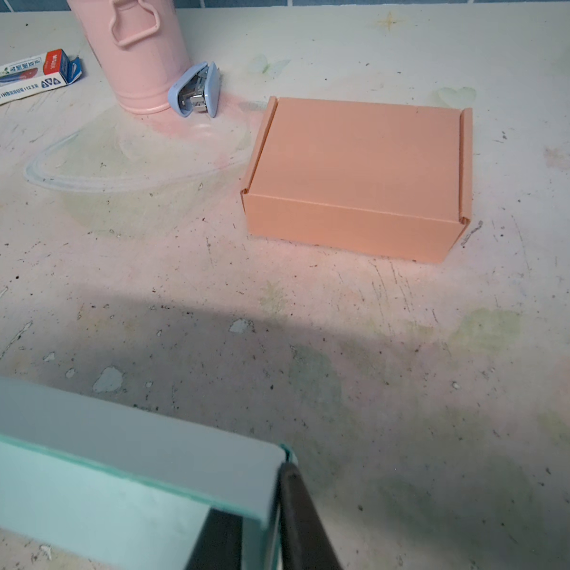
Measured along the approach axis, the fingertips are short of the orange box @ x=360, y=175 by 17.7 cm.
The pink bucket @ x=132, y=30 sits 35.1 cm from the gripper's fingertips.
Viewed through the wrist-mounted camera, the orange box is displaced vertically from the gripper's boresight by 5.8 cm up.
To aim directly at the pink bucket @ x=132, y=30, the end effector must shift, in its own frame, up.
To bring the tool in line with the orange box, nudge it right.
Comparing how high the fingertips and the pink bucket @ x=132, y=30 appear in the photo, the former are lower.
